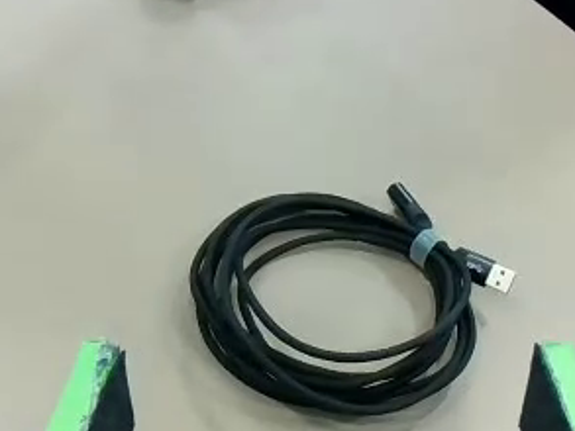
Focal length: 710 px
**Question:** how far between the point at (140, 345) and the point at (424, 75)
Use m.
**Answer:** 0.300

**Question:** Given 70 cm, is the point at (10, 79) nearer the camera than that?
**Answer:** Yes

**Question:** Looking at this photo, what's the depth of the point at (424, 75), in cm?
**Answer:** 50.4

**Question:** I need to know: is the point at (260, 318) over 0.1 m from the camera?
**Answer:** Yes

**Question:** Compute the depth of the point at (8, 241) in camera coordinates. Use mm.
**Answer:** 350

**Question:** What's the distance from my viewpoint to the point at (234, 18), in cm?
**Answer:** 52.8

